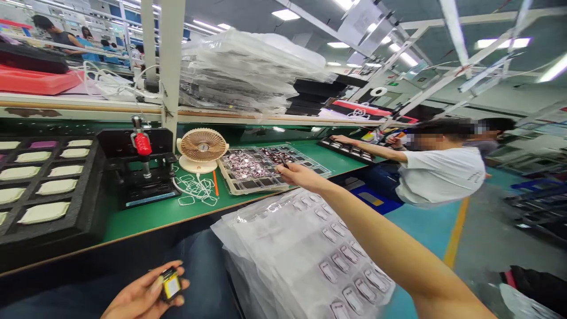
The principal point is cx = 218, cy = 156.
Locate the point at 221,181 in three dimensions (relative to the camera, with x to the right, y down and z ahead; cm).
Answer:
(1.2, 12.0, 51.4)

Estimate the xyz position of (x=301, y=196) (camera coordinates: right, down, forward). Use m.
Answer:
(0.325, 0.203, 0.541)

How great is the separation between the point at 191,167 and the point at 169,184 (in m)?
0.12

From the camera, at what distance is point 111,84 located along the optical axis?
437 millimetres

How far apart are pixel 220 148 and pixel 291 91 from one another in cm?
33.8

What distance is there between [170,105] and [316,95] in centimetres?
67.2

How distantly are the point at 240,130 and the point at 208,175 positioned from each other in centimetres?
89.4

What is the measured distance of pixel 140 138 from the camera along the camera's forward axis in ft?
0.79

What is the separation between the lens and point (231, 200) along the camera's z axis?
44.7cm

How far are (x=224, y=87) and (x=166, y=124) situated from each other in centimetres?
22.2

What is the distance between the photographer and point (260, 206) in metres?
0.47

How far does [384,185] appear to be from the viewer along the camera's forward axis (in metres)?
1.19

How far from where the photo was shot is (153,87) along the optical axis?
0.43 meters

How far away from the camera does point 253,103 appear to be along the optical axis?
1.535 feet

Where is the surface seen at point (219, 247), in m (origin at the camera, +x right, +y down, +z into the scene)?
(0.005, 0.419, 0.484)

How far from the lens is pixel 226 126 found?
48.06 inches

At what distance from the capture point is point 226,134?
1.25 meters

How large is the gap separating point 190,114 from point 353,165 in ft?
3.44
